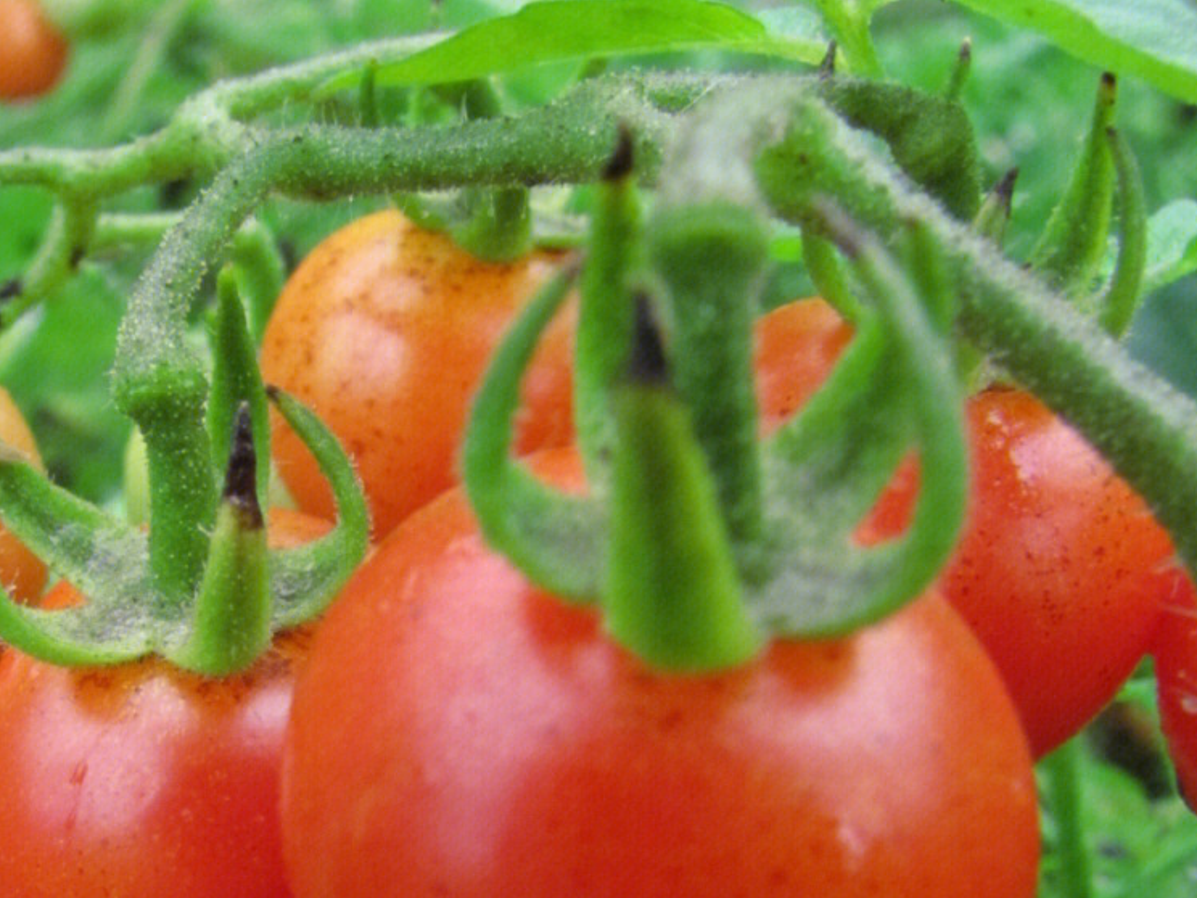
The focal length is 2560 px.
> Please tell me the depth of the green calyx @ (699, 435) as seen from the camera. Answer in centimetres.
9.6 centimetres
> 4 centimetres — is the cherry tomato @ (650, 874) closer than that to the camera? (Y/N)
N
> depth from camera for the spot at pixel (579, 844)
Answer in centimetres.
9.4 centimetres
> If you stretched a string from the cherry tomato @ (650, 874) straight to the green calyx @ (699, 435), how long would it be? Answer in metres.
0.017 metres
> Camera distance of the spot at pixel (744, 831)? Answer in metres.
0.094 metres
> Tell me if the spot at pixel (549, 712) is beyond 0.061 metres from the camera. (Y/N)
Y
